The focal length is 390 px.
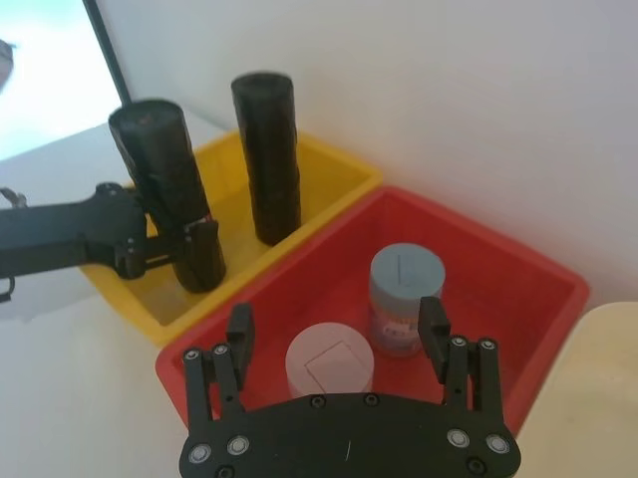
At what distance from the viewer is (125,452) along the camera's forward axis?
26.6cm

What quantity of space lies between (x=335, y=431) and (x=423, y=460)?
24 millimetres

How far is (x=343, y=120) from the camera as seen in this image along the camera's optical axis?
401 mm

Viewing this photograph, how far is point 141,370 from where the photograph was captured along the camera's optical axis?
12.00 inches

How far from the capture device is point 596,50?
22.2 centimetres

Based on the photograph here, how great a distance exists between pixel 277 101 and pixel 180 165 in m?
0.081

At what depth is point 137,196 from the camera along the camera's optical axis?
28.8cm

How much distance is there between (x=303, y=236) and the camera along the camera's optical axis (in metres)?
0.303

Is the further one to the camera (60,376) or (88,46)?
(88,46)

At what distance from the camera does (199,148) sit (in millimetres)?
399

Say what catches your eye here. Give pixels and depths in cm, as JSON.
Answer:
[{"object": "pale-lidded jar", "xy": [330, 367], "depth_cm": 20.9}]

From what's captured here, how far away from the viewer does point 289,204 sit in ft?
1.150

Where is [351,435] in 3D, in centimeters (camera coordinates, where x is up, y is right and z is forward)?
(-5.3, 0.8, 10.5)

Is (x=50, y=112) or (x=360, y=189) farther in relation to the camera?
(x=50, y=112)

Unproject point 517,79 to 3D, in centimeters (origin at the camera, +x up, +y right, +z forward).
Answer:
(10.8, 13.2, 26.1)

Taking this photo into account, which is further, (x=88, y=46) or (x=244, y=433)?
(x=88, y=46)

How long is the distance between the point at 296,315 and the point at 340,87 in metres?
0.222
